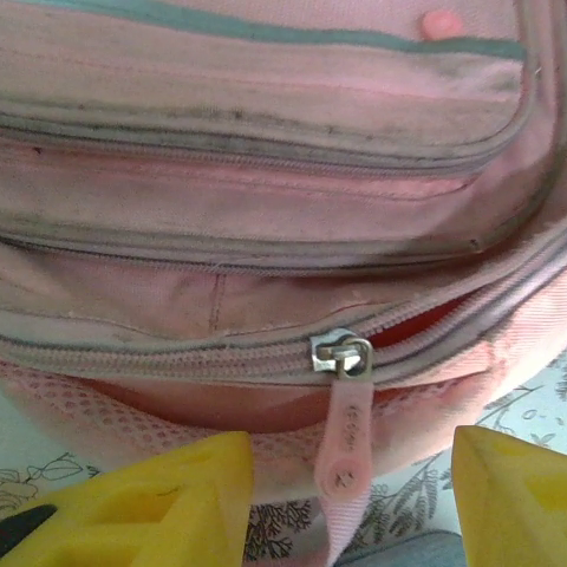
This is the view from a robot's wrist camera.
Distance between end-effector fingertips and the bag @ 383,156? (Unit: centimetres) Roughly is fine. around 9 cm
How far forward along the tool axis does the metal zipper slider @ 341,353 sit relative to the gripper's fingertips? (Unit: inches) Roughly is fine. around 1 in
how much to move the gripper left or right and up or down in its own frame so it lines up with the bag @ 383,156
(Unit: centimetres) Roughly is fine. right: 1 cm and up: 4 cm
